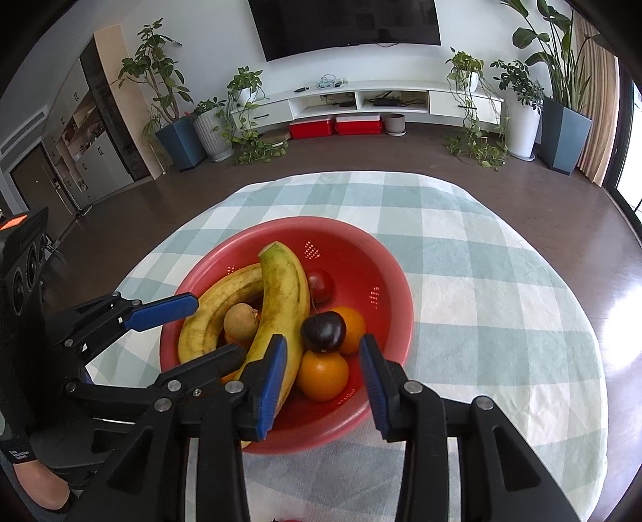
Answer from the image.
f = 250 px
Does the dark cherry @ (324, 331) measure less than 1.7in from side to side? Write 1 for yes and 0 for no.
1

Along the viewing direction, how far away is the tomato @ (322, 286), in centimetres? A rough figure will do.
21cm

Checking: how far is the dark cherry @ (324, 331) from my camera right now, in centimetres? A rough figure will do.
15cm

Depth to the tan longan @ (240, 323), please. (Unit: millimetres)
165mm

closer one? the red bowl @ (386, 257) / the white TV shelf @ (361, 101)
The red bowl

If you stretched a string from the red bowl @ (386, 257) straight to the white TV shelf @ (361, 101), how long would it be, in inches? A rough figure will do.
70in

